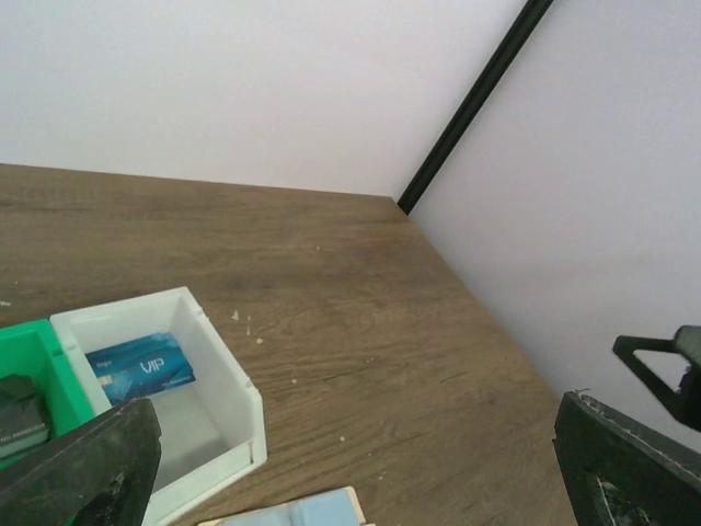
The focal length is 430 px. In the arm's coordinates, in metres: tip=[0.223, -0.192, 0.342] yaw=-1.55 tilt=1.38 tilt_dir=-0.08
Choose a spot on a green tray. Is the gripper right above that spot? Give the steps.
Green tray: pixel (30, 347)
Where the gripper would land: below the picture
Gap right in the picture ≈ -0.156 m
Gap up in the picture ≈ 0.175 m
Picture right, in the arm's axes = (cos(yaw), sin(yaw)) = (cos(-1.55), sin(-1.55)) = (0.021, -1.000)
Picture up, in the arm's axes = (-sin(yaw), cos(yaw)) = (1.000, 0.021)
Move = gap right * picture right + gap up * picture up = -0.156 * (0.021, -1.000) + 0.175 * (1.000, 0.021) = (0.172, 0.160) m
Goal = tip + move = (0.223, -0.192) + (0.172, 0.160) = (0.395, -0.032) m
Distance to move = sqrt(0.172^2 + 0.160^2) = 0.235 m
Lined up (within 0.02 m)? 0.235 >= 0.02, so no
